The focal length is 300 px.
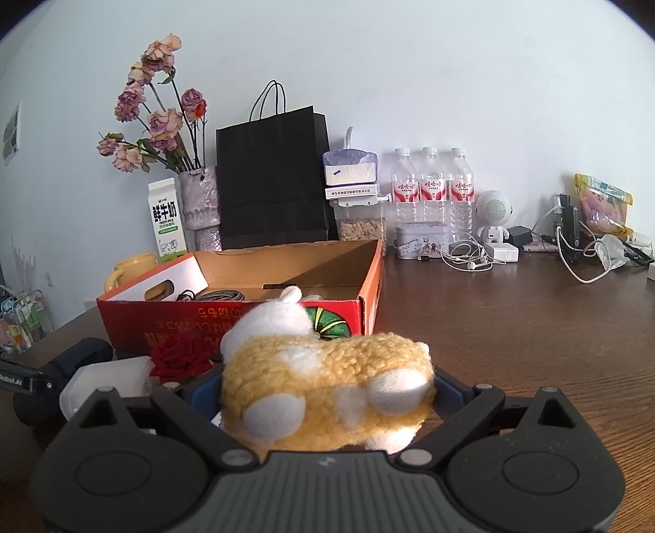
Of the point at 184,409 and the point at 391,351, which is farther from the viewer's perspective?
the point at 391,351

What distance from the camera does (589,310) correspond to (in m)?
0.293

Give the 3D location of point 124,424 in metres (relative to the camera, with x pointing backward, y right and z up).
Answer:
(-0.061, -0.053, -0.033)

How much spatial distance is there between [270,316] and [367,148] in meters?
0.619

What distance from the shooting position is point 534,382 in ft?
0.667

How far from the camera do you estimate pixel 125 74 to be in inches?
26.76

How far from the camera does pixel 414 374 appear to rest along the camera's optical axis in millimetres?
106

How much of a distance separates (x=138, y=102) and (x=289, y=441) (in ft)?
2.450

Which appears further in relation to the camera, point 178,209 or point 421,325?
point 178,209

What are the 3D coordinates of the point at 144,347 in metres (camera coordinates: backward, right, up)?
(-0.302, -0.212, -0.059)

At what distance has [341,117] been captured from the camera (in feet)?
2.054

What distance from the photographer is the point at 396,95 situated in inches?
22.73

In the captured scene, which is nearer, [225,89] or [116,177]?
[225,89]

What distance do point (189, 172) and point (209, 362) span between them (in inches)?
22.57

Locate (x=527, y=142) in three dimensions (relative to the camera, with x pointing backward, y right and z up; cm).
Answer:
(-53.8, 47.1, 36.4)

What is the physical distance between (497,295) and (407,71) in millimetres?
548

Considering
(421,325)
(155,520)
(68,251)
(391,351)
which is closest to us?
(155,520)

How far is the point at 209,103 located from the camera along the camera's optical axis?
2.200 ft

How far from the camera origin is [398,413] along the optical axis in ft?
0.340

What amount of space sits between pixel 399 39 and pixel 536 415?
2.601ft

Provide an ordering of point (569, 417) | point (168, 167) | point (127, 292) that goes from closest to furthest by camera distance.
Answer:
1. point (569, 417)
2. point (127, 292)
3. point (168, 167)

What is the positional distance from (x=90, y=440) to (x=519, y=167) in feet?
2.618

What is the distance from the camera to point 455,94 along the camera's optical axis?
543 mm
